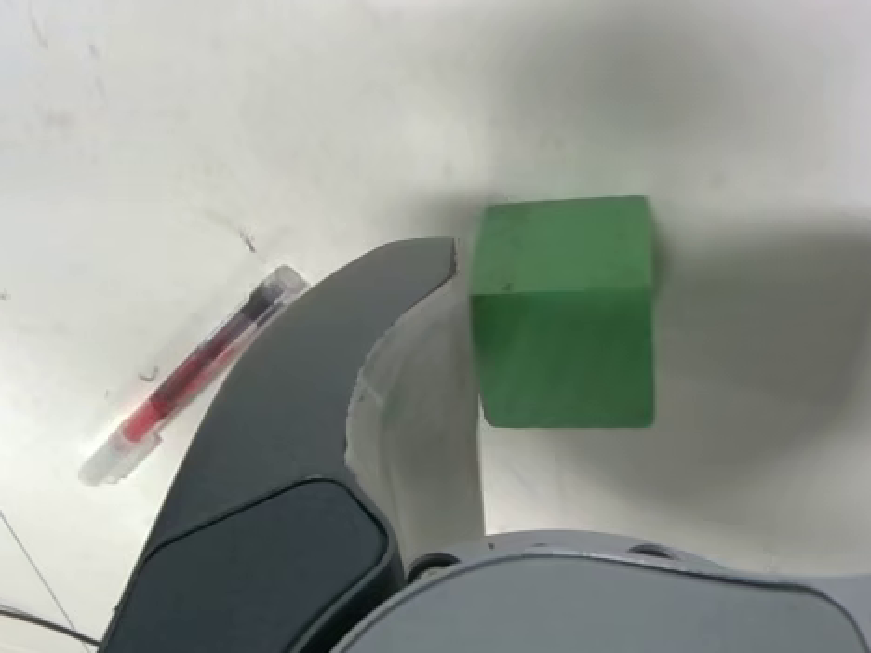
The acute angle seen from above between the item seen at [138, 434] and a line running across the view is 49°.
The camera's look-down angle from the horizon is 50°.
